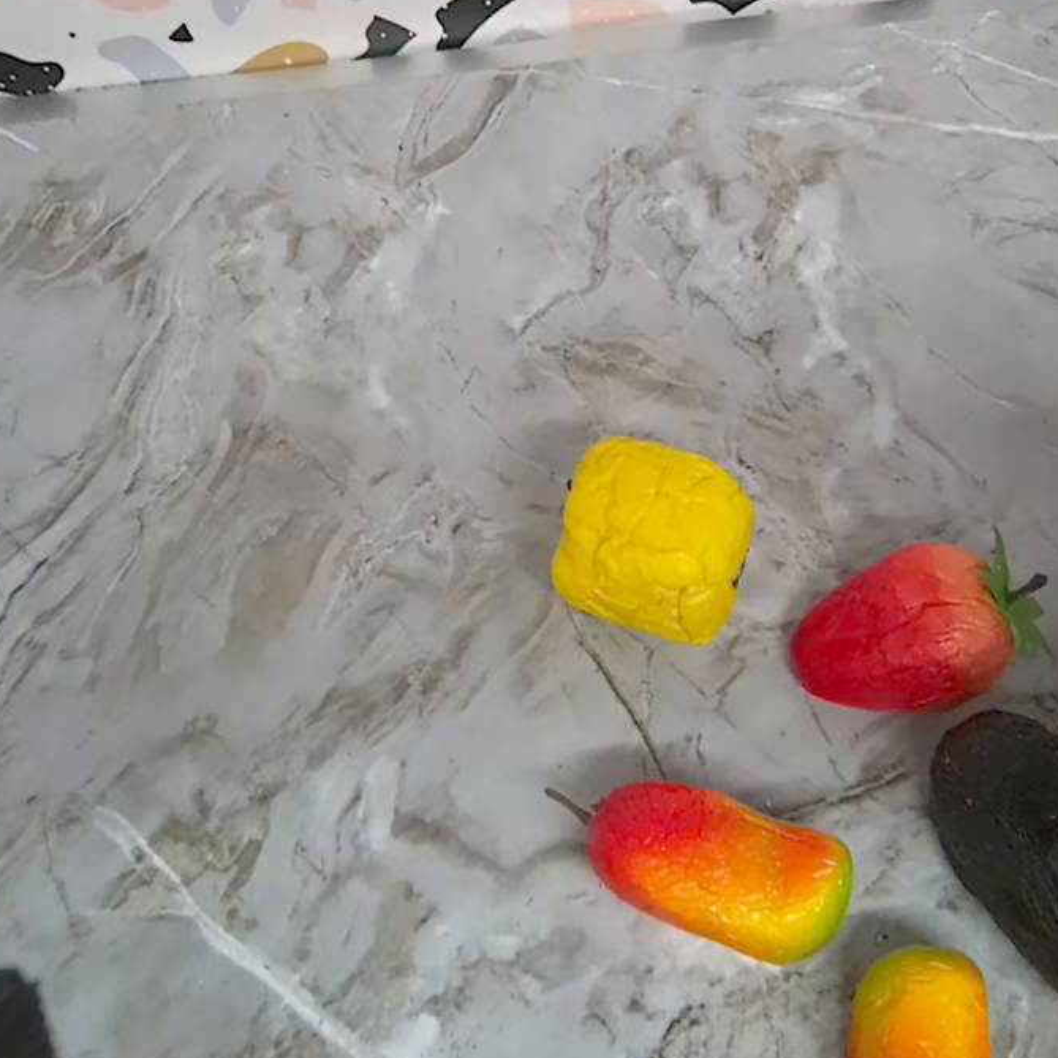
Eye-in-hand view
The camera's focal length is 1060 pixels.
<question>Were the strawberry near 918,633 exchanged with an item placed at the very middle of the picture, in which direction, right or left, would the strawberry near 918,633 be carried?
A: right
B: left</question>
<answer>B: left</answer>
<question>If the image were spun half a turn in its own plane, would the yellow fruit near 653,554 lie to the left or right of the strawberry near 918,633?
A: left
B: right</question>
<answer>B: right</answer>
